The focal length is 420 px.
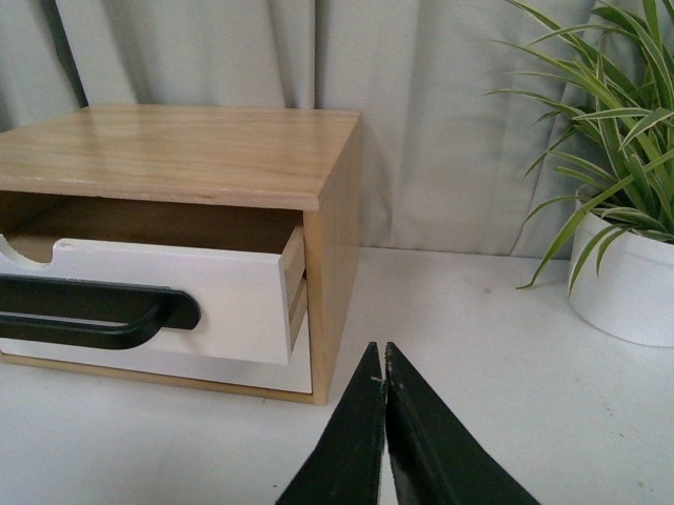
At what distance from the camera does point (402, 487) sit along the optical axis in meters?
0.08

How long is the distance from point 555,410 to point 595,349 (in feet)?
0.36

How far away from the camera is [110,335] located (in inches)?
9.02

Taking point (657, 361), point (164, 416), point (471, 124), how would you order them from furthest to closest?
point (471, 124) > point (657, 361) > point (164, 416)

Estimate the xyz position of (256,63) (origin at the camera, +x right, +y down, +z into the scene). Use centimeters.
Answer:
(-9.5, -22.8, 49.0)

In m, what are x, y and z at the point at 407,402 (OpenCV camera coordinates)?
(0.013, 0.027, 0.077)

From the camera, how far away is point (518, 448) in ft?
1.15

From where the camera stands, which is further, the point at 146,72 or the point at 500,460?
the point at 146,72

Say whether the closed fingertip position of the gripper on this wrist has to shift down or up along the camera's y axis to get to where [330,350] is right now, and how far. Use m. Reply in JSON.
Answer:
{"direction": "down", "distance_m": 0.063}

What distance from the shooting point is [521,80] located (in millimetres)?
473

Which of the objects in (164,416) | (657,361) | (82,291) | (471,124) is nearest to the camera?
(82,291)

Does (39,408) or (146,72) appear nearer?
(39,408)

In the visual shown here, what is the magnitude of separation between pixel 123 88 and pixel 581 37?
21.08 inches

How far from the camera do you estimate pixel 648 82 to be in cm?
42.6

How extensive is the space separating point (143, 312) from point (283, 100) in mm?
345

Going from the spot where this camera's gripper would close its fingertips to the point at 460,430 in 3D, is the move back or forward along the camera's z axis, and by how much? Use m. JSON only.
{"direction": "back", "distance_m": 0.031}

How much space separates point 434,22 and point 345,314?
0.34 metres

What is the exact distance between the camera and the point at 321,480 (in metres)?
0.06

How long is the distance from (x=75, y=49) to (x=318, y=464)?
24.47 inches

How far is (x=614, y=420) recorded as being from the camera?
1.224 feet

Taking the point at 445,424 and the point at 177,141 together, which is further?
the point at 177,141

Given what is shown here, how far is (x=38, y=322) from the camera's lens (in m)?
0.24

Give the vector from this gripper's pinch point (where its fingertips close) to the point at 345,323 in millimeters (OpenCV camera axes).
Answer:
(2, 54, 388)

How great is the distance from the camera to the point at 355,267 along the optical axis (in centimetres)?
54.9

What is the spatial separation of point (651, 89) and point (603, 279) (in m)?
0.20

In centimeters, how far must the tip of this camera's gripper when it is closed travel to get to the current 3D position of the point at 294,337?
18.4

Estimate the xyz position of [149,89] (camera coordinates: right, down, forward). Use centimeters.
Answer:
(-24.7, -22.0, 54.5)
